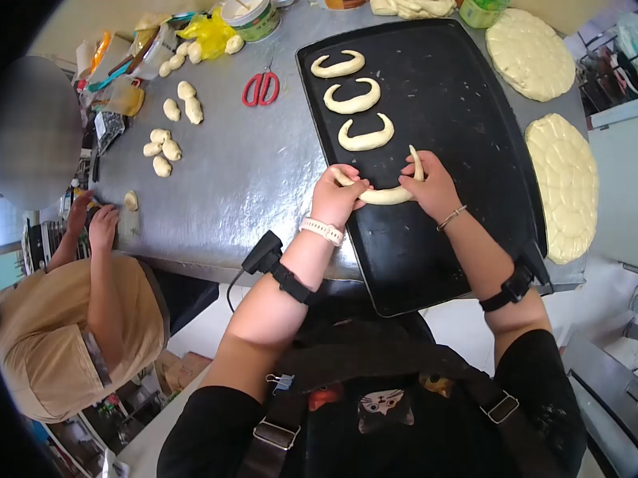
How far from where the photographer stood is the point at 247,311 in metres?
0.318

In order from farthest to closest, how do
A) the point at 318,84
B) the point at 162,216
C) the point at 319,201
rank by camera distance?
1. the point at 162,216
2. the point at 318,84
3. the point at 319,201

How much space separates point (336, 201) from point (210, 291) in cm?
68.2

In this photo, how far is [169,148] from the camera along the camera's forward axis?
515 millimetres

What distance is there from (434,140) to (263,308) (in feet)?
1.377

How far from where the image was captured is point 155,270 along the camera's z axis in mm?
602

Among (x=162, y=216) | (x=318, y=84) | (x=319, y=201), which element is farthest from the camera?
(x=162, y=216)

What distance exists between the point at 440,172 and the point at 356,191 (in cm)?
13.4

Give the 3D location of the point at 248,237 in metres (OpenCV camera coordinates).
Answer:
(-0.155, -0.003, 0.530)

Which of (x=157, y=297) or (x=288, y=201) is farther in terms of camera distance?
(x=157, y=297)

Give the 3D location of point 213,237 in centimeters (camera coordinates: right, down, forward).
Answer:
(-25.2, -0.3, 55.1)

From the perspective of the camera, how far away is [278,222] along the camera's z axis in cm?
50.7

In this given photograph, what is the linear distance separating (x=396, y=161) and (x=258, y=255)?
0.300 metres

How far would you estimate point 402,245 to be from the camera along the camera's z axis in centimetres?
44.0

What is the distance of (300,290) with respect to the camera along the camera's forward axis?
330 millimetres

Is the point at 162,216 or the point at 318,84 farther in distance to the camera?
the point at 162,216

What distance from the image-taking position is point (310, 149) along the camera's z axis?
1.529 ft

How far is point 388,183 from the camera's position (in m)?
0.442

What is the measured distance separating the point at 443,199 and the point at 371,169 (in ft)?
0.527

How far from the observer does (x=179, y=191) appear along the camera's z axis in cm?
56.2

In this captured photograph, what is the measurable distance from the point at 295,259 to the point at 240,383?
18.2 centimetres

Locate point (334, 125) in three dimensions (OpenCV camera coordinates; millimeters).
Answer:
(25, -219, 440)
